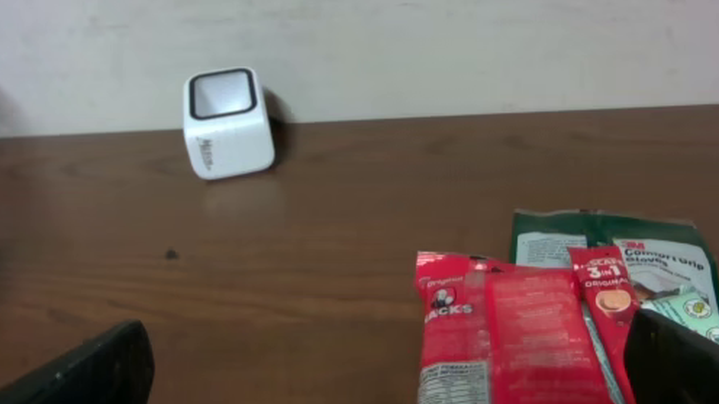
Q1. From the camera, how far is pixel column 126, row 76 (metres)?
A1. 0.620 m

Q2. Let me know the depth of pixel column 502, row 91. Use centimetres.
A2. 56.9 cm

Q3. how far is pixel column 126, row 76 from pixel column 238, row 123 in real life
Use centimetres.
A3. 23.8 cm

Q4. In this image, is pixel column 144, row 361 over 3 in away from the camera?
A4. Yes

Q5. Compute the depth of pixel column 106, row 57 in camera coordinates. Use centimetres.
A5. 61.0 cm

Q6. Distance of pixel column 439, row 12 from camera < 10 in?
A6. No

